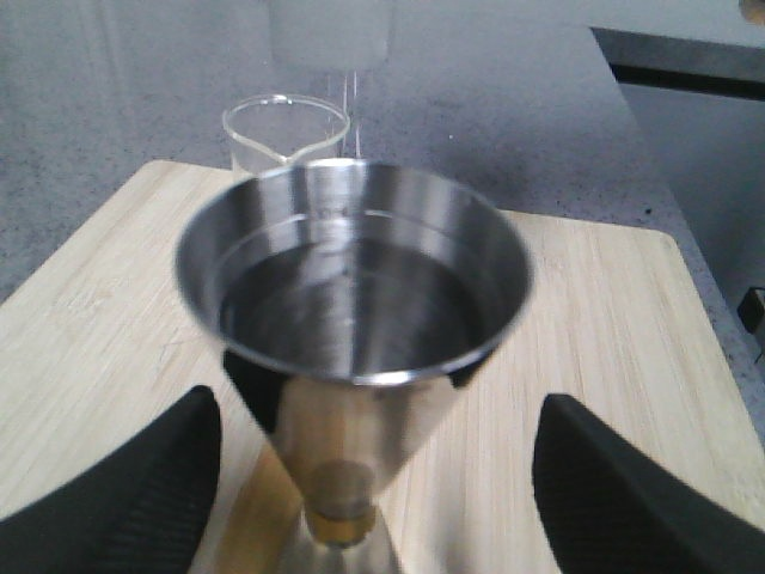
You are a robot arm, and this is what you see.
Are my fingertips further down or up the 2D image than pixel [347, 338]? down
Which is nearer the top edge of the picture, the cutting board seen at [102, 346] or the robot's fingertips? the cutting board seen at [102, 346]
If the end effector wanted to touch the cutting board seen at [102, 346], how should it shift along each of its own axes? 0.098 m to the left / 0.030 m down / 0.092 m forward
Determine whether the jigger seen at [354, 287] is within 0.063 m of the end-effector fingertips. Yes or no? yes
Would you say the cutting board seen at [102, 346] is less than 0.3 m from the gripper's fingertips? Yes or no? yes
